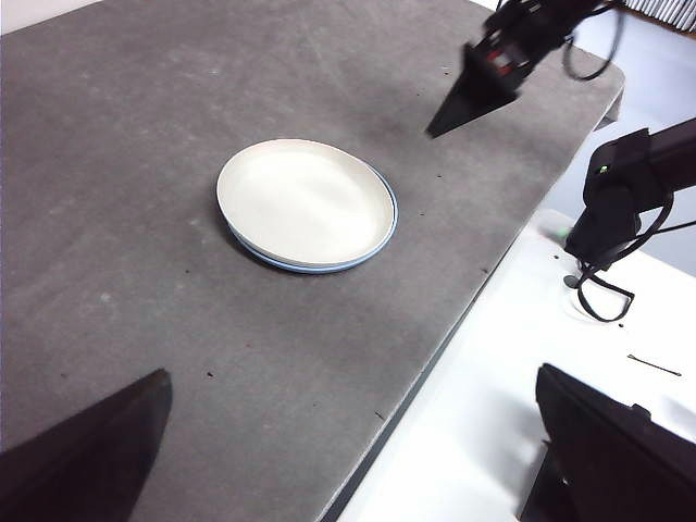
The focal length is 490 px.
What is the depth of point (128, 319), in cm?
47.6
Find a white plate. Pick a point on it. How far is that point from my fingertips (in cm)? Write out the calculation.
Where the fingertips would meet: at (360, 380), depth ≈ 12.3 cm
White plate: at (306, 200), depth ≈ 59.6 cm
Ahead = object depth − fingertip depth = 59.6 − 12.3 = 47.3 cm
Right of the fingertips ≈ -6.1 cm
Down from the fingertips ≈ -10.4 cm
Total distance = √(ahead² + right² + down²) = √(47.3² + (-6.1)² + (-10.4)²) = 48.8 cm
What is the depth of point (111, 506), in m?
0.097
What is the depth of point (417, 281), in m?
0.551
